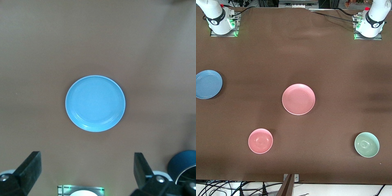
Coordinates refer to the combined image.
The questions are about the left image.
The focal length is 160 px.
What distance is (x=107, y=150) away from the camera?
1.973 ft

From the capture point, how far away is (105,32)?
478mm

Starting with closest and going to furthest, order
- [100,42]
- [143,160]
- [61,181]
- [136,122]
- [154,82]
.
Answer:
[143,160] → [100,42] → [154,82] → [136,122] → [61,181]

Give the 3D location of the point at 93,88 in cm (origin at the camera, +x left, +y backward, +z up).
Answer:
(1.7, -52.6, 3.2)

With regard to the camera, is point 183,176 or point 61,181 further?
point 61,181

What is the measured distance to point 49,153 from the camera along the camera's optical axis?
0.611 m

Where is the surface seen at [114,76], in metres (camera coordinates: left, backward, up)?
(-0.053, -0.516, 0.071)

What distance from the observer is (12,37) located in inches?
19.24

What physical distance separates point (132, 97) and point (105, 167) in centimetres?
30.4

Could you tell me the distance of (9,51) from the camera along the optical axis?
50.2cm

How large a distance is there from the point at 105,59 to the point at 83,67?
0.077 m

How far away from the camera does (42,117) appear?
567 mm

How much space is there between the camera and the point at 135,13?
1.510 feet

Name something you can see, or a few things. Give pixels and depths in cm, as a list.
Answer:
- blue plate (95, 103): 54.2 cm

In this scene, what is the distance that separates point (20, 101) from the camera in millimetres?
551

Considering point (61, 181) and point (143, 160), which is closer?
point (143, 160)

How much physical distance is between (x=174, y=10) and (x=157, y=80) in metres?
0.211

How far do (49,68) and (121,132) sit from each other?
0.335 m
